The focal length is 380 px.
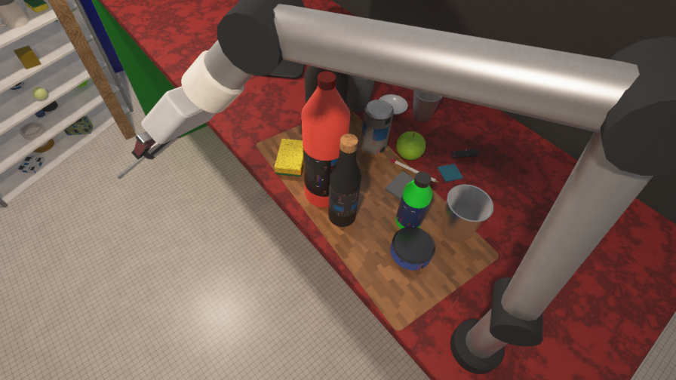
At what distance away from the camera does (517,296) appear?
46.9 cm

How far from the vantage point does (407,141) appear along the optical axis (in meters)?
0.900

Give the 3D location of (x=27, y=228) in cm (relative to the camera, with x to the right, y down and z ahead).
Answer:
(-139.4, 17.4, 172.7)

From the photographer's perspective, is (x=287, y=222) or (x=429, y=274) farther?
(x=287, y=222)

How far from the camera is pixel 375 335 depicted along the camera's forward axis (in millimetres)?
1508

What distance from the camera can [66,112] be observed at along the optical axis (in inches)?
77.09

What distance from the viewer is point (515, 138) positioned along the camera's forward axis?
1009 millimetres

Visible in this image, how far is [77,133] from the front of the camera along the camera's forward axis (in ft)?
6.788

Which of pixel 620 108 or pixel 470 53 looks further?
pixel 470 53

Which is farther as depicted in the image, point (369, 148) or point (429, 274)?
point (369, 148)

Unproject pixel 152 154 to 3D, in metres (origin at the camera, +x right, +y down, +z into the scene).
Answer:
(-0.247, -0.047, 0.511)

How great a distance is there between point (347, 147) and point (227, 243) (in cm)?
123.3

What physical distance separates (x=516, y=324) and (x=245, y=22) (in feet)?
1.545

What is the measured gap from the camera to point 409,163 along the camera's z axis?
36.99 inches

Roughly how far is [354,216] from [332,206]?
64mm

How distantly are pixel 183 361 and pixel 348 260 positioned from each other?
1.005 metres

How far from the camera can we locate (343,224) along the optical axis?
812 millimetres

